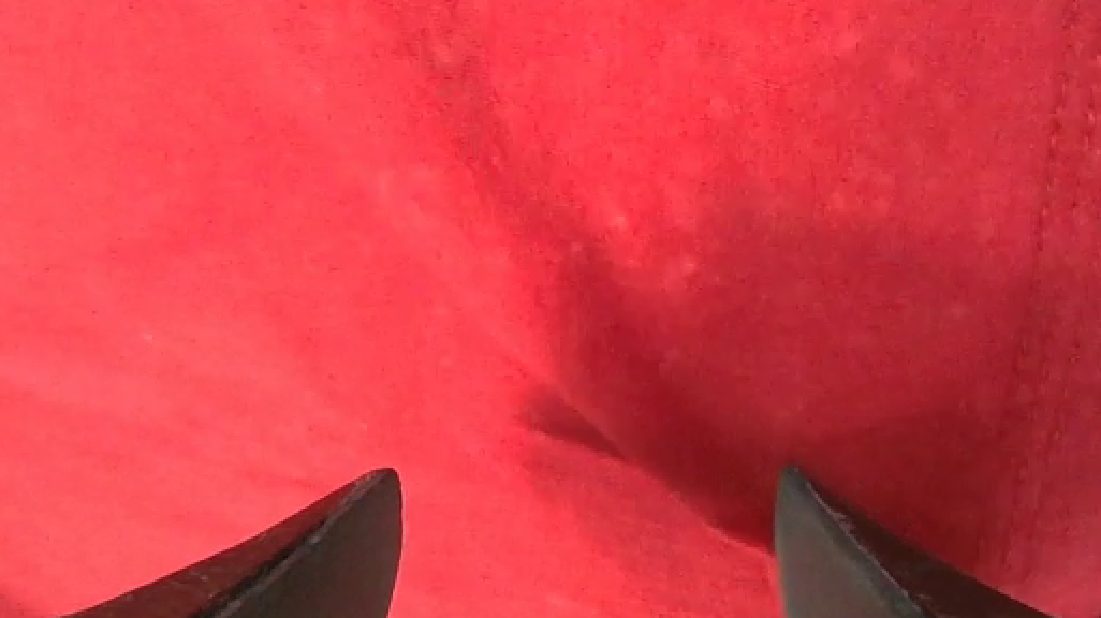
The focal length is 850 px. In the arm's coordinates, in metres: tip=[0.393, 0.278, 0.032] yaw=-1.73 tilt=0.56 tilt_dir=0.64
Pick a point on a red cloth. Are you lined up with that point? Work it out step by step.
Red cloth: pixel (582, 200)
Spot straight below the gripper: (613, 456)
Offset right in the image ≈ -0.004 m
Offset up in the image ≈ 0.049 m
Image right, in the arm's axes = (cos(yaw), sin(yaw)) = (cos(-1.73), sin(-1.73)) = (-0.159, -0.987)
Image up, in the arm's axes = (-sin(yaw), cos(yaw)) = (0.987, -0.159)
Move = offset right * image right + offset up * image up = -0.004 * (-0.159, -0.987) + 0.049 * (0.987, -0.159) = (0.049, -0.004) m
Target = tip + move = (0.393, 0.278) + (0.049, -0.004) = (0.442, 0.274) m
Length of the move = sqrt(0.049^2 + (-0.004)^2) = 0.049 m
Lined up (within 0.02 m)? 0.049 >= 0.02, so no
